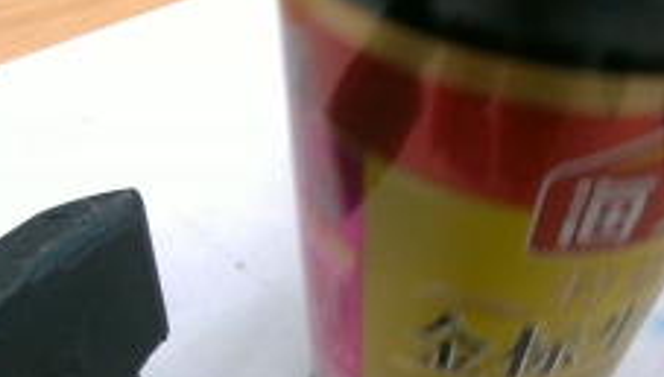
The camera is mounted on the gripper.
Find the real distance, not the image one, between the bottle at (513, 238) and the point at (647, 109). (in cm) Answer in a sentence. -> The estimated distance from the point at (647, 109) to the bottle at (513, 238) is 2.1 cm.
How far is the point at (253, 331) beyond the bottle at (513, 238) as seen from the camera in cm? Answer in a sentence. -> The depth of the point at (253, 331) exceeds that of the bottle at (513, 238) by 11.6 cm.
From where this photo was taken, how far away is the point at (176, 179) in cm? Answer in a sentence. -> The camera sees the point at (176, 179) at a depth of 24.0 cm.
